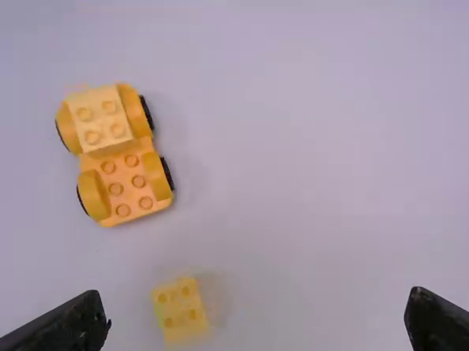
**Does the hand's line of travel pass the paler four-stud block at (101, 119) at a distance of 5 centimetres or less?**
No.

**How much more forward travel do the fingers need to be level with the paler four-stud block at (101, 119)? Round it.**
0.13 metres.

